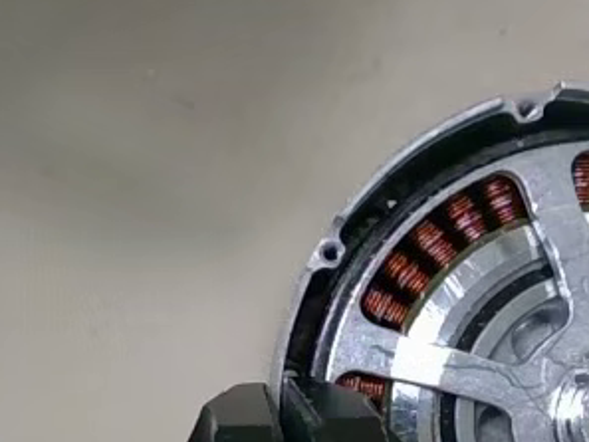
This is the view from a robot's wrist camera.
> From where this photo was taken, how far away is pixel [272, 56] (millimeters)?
148 mm
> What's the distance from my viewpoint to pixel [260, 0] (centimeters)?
15 cm
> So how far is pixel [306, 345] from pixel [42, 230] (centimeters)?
5 cm
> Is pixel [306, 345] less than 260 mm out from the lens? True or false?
true
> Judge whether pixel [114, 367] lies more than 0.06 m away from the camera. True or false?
true
